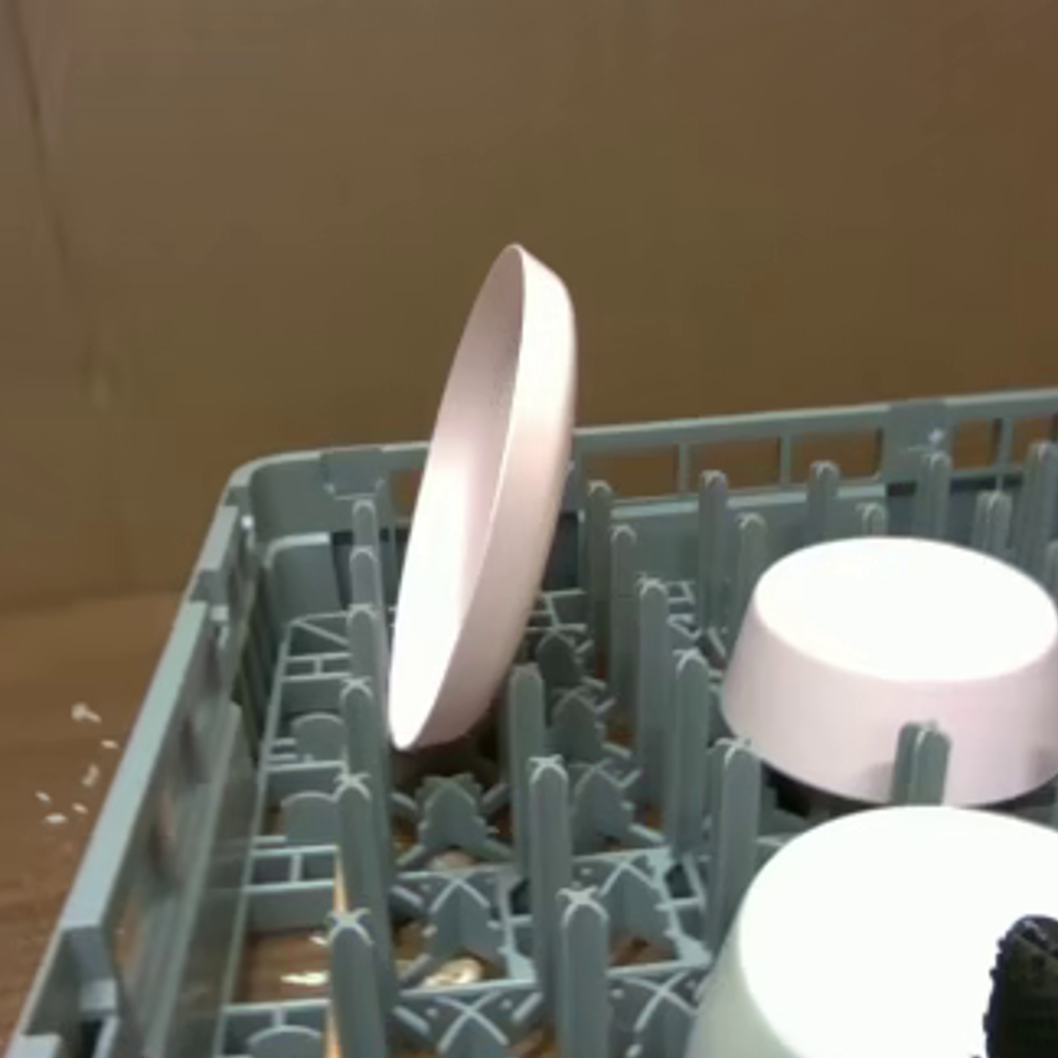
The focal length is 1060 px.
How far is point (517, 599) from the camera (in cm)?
30.9
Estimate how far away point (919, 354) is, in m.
0.616
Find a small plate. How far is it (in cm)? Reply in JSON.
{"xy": [507, 445], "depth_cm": 29.9}
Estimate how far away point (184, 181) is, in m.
0.538
